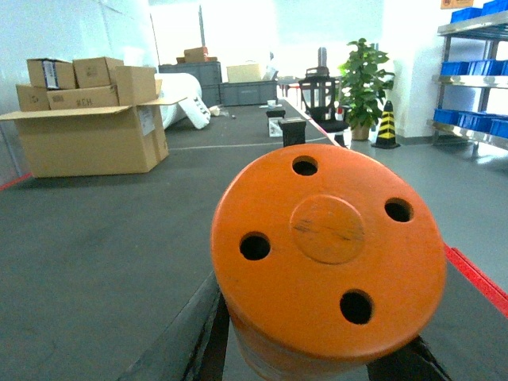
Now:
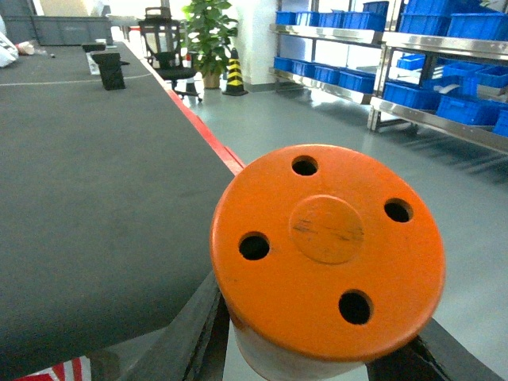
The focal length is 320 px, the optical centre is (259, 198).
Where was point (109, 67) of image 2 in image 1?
[296, 134]
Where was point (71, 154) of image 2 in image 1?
hidden
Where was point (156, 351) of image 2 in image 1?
on the gripper
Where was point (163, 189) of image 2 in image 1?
hidden
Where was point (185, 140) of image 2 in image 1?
hidden
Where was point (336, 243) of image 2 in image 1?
moved
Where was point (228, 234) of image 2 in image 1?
moved
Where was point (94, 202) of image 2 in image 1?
hidden
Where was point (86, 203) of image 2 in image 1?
hidden
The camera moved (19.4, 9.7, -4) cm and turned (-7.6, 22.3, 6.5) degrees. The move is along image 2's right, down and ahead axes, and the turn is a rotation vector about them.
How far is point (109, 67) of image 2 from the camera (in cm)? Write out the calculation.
Same point in image 1: (296, 134)
Lens distortion: small
Corrected for the turn = (296, 134) rotated by (7.6, -22.3, -6.5) degrees = (157, 88)
Disparity in x = 157 - 109 = 48 px
Pixels from centre = 157 - 259 = -102 px
Depth = (focal length * move right - pixels from centre * move ahead) / disparity = (320 * 19.4 - (-102) * (-4)) / 48 = (6208 - 408) / 48 = 5800 / 48 = 120.8 cm
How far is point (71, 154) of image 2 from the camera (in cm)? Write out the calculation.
Same point in image 1: hidden, so can't triangulate
Depth: about 71.8 cm
